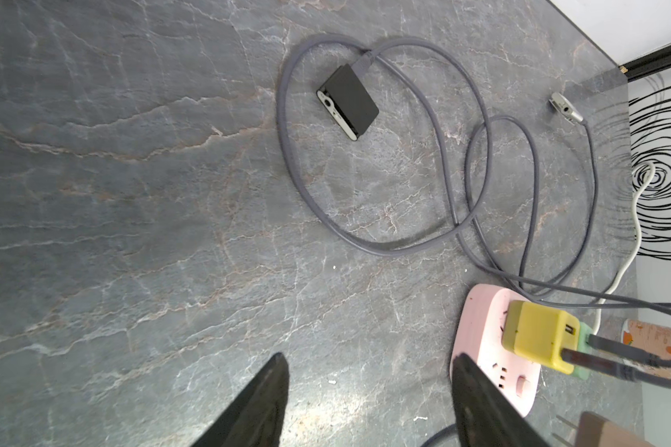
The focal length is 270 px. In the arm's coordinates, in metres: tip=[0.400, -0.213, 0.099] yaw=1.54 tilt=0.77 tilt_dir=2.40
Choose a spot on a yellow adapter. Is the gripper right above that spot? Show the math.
Yellow adapter: pixel (540, 328)
Going straight down, the gripper lands at: (294, 306)
Error right in the image ≈ 0.173 m
Error up in the image ≈ -0.025 m
Image right, in the arm's axes = (cos(yaw), sin(yaw)) = (cos(1.54), sin(1.54)) = (0.031, 1.000)
Image up, in the arm's axes = (-sin(yaw), cos(yaw)) = (-1.000, 0.031)
Move = error right * image right + error up * image up = 0.173 * (0.031, 1.000) + (-0.025) * (-1.000, 0.031) = (0.030, 0.172) m
Target = tip + move = (0.400, -0.213) + (0.030, 0.172) = (0.430, -0.041) m
Length of the move = sqrt(0.030^2 + 0.172^2) = 0.175 m
Lined up (within 0.02 m)? 0.175 >= 0.02, so no
